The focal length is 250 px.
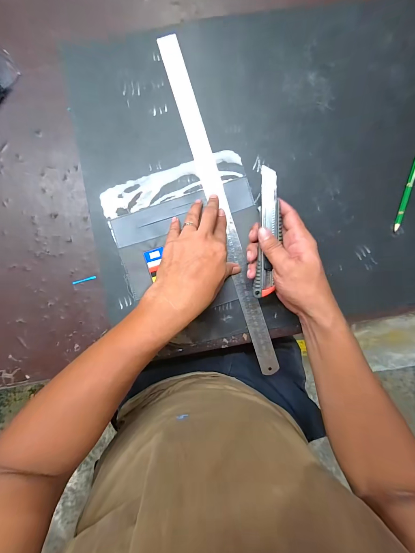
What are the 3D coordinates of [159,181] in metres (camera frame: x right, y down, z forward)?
(-0.073, -0.144, 0.373)

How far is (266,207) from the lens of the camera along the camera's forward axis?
1.076 ft

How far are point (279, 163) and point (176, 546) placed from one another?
17.16 inches

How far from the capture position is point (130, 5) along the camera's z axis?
36.1 cm

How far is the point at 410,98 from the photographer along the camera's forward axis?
37.2 cm

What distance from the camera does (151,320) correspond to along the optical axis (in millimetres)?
270

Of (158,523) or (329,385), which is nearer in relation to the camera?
(158,523)

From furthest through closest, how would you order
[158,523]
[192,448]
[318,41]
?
[318,41] → [192,448] → [158,523]

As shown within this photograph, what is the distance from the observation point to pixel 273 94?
366 millimetres

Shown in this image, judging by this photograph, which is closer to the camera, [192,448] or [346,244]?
[192,448]

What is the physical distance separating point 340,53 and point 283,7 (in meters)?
0.117

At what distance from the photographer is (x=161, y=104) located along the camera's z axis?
36.7cm

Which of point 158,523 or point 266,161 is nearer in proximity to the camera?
point 158,523

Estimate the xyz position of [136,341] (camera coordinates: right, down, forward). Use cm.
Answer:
(-7.5, 6.9, 26.9)

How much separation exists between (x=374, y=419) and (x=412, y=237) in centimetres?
27.1

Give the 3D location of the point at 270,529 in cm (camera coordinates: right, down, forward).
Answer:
(5.5, 22.2, 22.9)

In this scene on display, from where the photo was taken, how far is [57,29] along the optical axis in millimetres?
357

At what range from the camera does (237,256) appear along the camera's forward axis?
381 mm

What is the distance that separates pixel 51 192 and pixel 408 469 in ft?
1.909

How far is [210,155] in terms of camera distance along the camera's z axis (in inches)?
14.62

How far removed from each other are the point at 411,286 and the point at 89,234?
507 mm

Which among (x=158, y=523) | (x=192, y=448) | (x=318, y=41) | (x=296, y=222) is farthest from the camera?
(x=318, y=41)

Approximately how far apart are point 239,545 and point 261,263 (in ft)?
0.887
